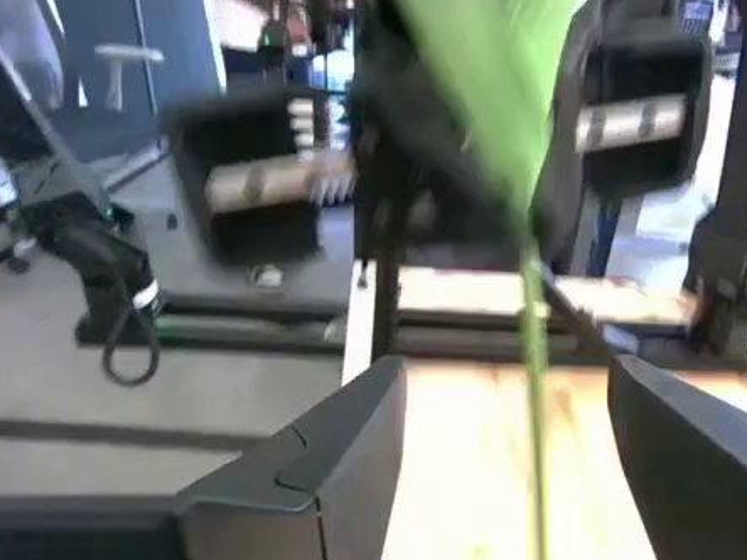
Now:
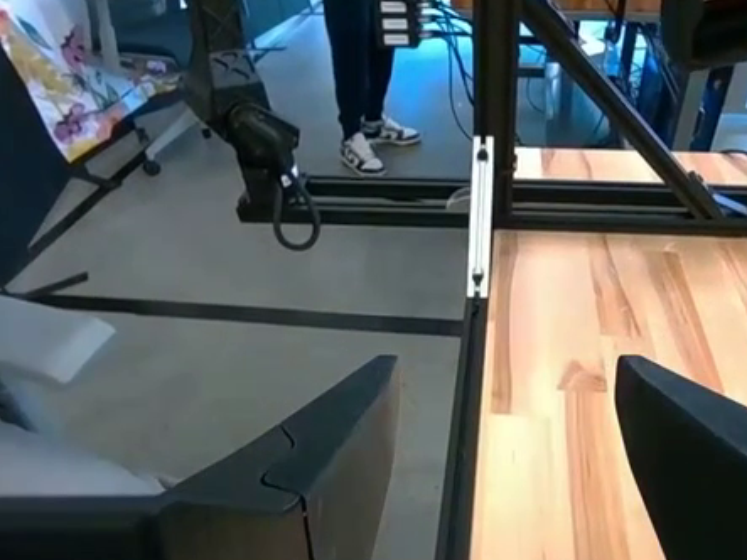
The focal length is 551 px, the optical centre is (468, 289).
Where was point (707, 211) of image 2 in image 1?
[596, 347]
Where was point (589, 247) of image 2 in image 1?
[479, 380]
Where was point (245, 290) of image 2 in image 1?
[110, 407]
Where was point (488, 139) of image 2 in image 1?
[370, 265]
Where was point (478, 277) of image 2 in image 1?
hidden
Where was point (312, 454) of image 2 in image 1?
on the gripper
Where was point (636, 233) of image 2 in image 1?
[527, 367]
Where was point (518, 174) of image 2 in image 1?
[403, 303]
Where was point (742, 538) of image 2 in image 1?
on the gripper
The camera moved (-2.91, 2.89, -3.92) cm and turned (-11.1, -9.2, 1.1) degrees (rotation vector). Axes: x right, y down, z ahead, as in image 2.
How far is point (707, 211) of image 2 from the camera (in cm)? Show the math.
Match in image 1: (596, 347)
Lens distortion: small
Corrected for the turn = (596, 347) rotated by (11.1, 9.2, -1.1) degrees = (694, 236)
Parallax in y = 236 - 211 = 25 px
Pixels from centre = 236 - 289 = -53 px
Depth = (focal length · move down - pixels from centre · move ahead) / parallax = (551 · 2.89 - (-53) · (-3.92)) / 25 = (1592.39 - 207.76) / 25 = 1384.63 / 25 = 55.4 cm
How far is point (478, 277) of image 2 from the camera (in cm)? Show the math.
Match in image 1: hidden, so can't triangulate
Depth by eye ≈ 50.8 cm
